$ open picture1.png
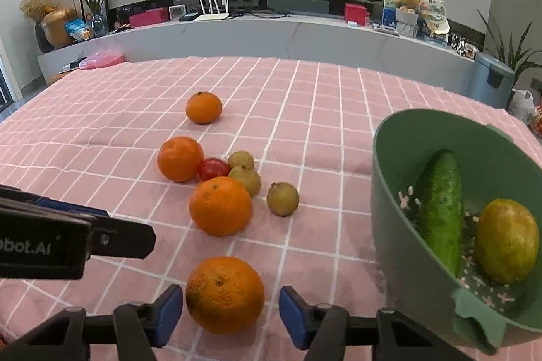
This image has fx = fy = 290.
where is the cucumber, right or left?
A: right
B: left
A: right
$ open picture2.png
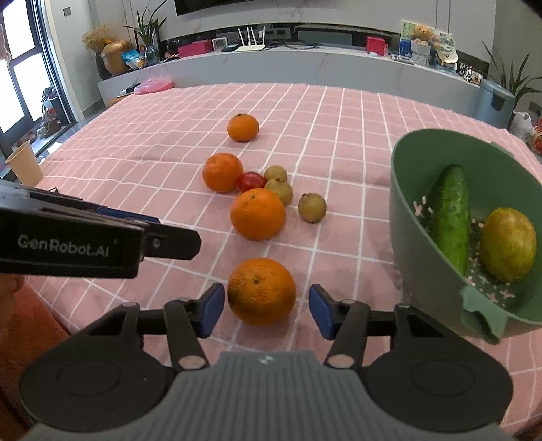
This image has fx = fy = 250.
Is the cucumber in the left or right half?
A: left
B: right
B: right
